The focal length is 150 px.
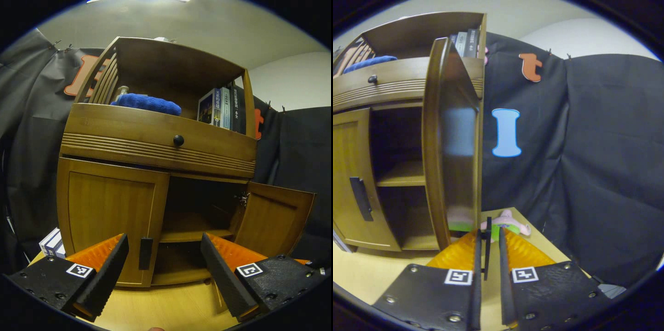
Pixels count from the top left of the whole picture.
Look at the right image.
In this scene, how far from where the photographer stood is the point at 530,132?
879 mm

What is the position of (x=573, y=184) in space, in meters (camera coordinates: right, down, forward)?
(0.510, 0.137, 0.896)

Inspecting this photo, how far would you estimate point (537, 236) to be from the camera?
1.950 feet

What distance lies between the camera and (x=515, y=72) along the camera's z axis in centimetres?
73.9

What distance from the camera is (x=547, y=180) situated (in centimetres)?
102.2

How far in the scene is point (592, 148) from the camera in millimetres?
755

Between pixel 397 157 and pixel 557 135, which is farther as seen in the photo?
pixel 557 135

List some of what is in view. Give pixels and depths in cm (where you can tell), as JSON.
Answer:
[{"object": "plush toy", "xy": [508, 223], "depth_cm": 61.8}, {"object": "inner shelf", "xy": [403, 175], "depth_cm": 36.7}, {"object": "thin black door handle", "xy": [488, 245]}]

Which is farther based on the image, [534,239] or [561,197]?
[561,197]

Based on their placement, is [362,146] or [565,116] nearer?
[362,146]

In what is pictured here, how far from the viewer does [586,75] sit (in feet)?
2.211

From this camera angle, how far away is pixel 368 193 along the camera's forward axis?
25.3 centimetres

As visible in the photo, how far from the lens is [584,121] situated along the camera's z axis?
2.572 feet

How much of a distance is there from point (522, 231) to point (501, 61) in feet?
3.497

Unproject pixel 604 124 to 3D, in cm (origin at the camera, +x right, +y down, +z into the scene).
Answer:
(61.9, -27.1, 65.9)

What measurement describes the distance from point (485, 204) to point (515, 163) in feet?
1.154

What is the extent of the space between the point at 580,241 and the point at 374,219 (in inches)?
46.30

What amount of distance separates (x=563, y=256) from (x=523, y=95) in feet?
3.165
